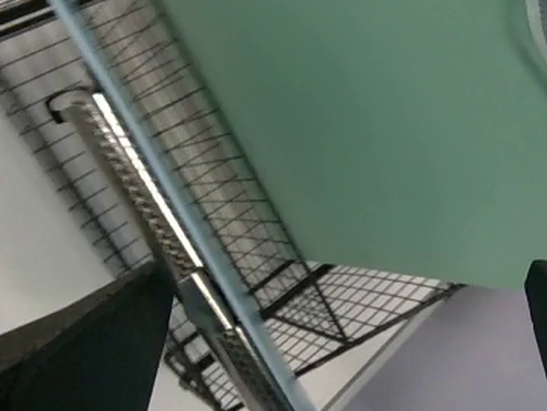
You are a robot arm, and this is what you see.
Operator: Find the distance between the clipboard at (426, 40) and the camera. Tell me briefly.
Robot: 224 millimeters.
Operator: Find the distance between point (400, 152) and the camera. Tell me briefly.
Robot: 270 millimeters.
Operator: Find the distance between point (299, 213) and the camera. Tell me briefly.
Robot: 383 millimeters.
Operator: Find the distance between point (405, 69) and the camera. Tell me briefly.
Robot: 241 millimeters.
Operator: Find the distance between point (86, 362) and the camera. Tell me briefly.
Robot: 109 millimeters.
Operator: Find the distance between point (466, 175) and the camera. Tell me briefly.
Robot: 245 millimeters.
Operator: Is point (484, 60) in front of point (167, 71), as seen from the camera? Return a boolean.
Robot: True
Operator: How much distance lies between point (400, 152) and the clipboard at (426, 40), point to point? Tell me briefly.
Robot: Roughly 61 millimeters.
